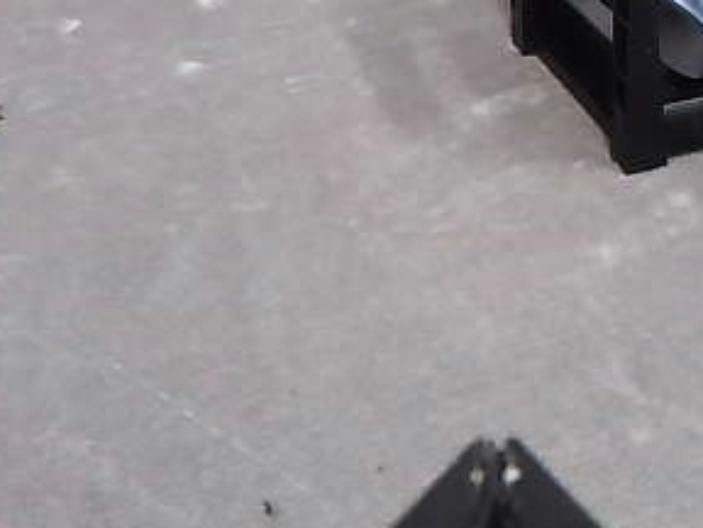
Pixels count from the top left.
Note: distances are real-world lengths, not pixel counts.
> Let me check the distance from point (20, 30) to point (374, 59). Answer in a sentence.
The distance of point (20, 30) from point (374, 59) is about 176 mm.
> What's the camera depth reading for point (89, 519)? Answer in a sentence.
From the viewpoint of this photo, point (89, 519) is 283 mm away.
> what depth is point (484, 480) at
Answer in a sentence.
The range from the camera to point (484, 480) is 117 mm.
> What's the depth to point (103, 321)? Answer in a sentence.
Seen from the camera, point (103, 321) lies at a depth of 349 mm.
